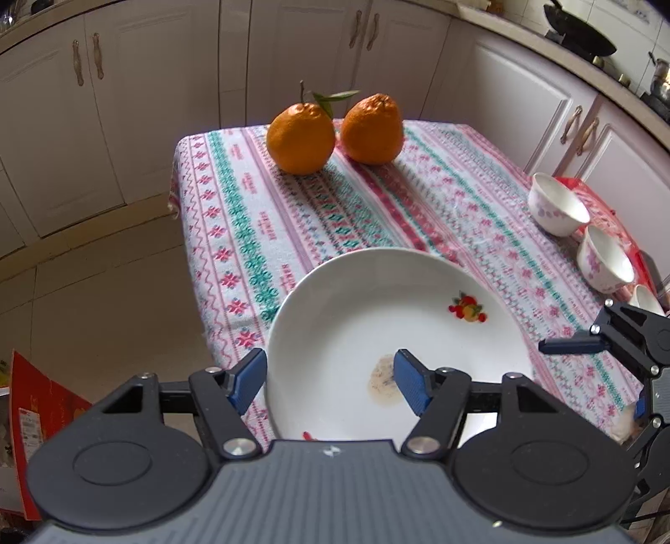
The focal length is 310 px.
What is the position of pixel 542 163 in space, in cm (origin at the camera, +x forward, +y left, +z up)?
(77.8, -66.9, 37.5)

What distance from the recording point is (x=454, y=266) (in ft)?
0.711

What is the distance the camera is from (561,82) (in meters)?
0.589

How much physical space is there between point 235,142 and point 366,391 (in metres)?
0.343

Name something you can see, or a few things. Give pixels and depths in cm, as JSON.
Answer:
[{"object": "top plate", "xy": [377, 335], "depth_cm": 21.0}]

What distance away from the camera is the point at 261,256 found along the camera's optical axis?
0.264m

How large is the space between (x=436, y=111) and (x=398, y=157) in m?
0.939

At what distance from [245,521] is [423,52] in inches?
51.59

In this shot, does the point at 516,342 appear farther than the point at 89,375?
No

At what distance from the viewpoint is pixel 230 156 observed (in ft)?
1.133

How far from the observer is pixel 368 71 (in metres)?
0.915

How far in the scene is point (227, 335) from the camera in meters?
0.217

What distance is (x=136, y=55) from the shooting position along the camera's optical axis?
532 millimetres

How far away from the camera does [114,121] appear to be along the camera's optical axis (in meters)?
0.643

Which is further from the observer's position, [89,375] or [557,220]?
[89,375]

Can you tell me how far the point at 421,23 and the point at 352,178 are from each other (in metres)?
0.962

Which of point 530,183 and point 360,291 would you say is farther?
point 530,183

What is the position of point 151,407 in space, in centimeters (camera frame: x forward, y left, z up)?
(7.2, 5.0, -3.5)
